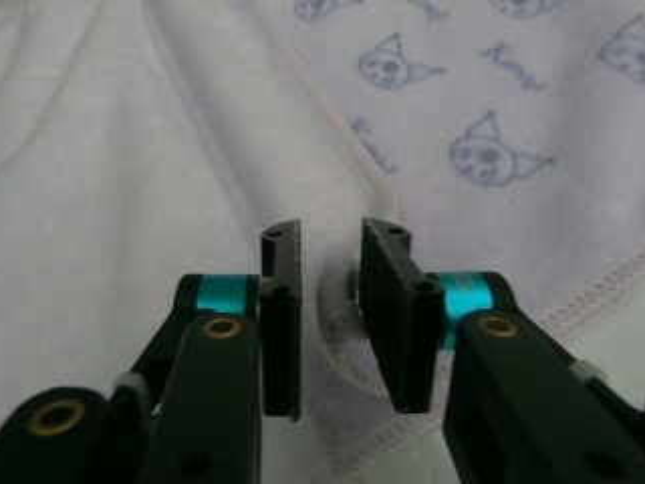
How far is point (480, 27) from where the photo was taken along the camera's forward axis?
183mm

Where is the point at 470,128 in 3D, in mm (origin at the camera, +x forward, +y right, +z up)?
(162, 53, 41)

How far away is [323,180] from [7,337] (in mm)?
127

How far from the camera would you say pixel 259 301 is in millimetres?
77

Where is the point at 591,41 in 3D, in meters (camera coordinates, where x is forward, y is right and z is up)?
(0.171, 0.100, 0.075)

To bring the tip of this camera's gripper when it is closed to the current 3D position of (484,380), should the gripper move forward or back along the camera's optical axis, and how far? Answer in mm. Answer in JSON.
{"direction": "back", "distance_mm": 51}

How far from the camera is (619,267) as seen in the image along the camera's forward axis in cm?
13.4

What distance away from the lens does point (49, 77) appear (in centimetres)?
20.9

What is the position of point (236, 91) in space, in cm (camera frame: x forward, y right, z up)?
(17.7, -3.5, 6.2)

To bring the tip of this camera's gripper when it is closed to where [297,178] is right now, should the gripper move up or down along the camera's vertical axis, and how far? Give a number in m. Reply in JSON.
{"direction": "up", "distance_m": 0.027}

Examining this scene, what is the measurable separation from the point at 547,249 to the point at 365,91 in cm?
8.9

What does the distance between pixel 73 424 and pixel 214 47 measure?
0.180 metres

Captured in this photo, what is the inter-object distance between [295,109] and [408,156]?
0.155 ft

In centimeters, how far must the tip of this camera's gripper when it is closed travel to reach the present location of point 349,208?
2.7

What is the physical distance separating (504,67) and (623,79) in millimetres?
39

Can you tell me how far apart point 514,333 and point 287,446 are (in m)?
0.058

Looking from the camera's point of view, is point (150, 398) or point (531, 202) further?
point (531, 202)

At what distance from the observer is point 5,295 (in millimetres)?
155

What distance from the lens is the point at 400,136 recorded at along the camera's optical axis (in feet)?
0.543

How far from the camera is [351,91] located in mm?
177

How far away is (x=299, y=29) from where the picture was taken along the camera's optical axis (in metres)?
0.196

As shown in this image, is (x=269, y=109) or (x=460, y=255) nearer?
(x=460, y=255)

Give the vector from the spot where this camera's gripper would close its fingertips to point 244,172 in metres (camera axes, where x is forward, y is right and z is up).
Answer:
(0.042, -0.027, 0.031)

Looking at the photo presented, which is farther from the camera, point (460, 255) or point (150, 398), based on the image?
point (460, 255)

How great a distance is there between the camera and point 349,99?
17.6 cm

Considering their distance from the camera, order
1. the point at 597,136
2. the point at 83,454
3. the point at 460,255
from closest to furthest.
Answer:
the point at 83,454
the point at 460,255
the point at 597,136

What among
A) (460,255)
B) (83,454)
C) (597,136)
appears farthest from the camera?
(597,136)
